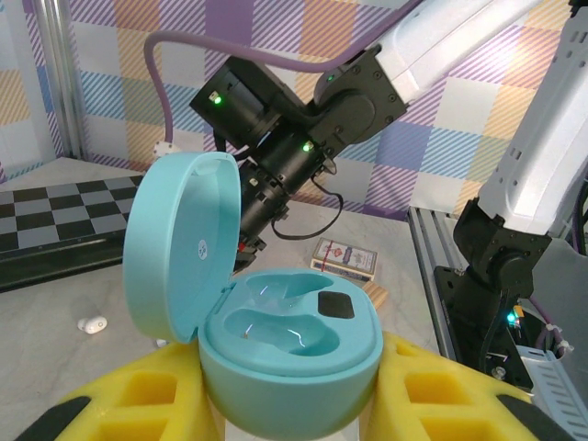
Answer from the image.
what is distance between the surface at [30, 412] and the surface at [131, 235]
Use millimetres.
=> 330
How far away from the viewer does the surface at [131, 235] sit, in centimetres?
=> 6
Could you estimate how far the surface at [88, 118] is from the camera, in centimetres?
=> 78
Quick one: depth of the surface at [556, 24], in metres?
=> 0.56
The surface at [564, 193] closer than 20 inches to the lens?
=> Yes
